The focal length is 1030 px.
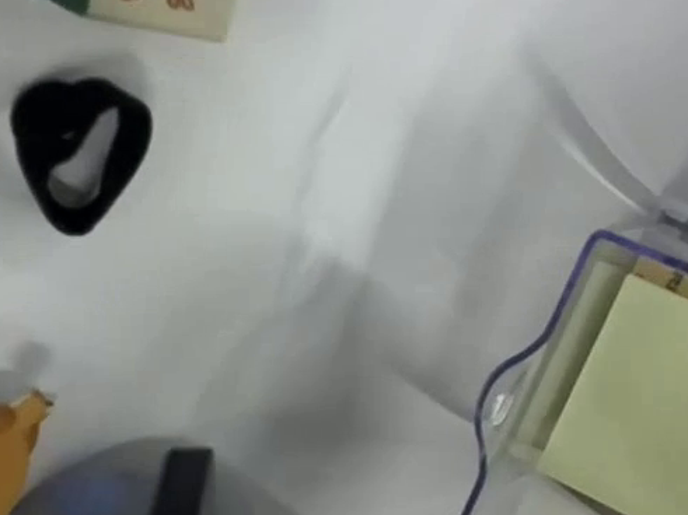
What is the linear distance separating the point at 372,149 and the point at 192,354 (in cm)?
7.5

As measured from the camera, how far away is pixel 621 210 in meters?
0.363

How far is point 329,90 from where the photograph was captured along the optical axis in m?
0.269

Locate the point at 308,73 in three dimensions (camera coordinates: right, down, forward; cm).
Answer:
(-0.9, -4.6, 26.3)

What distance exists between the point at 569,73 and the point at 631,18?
0.087 feet

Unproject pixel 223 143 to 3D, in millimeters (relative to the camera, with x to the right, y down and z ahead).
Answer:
(-30, -28, 256)

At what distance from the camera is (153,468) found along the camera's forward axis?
0.285 meters

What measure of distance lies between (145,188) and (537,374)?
0.174m

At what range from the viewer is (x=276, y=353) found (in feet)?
0.970

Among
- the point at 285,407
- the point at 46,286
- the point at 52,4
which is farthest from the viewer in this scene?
the point at 285,407

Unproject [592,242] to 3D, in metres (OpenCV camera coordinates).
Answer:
(0.083, -0.004, 0.350)

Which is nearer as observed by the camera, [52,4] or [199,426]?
[52,4]

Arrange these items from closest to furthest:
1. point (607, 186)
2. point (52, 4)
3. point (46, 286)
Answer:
point (52, 4), point (46, 286), point (607, 186)

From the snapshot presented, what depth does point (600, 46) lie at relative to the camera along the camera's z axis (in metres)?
0.321

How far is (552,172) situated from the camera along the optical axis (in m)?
0.333

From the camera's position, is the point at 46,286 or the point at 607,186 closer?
the point at 46,286

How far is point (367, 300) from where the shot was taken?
309mm

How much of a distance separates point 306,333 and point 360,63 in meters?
0.079

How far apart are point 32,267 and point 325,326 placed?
95 mm

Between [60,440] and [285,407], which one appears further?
[285,407]

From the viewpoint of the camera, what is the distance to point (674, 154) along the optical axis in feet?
1.201

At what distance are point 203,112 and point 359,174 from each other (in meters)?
0.054

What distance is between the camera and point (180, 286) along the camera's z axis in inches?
10.48
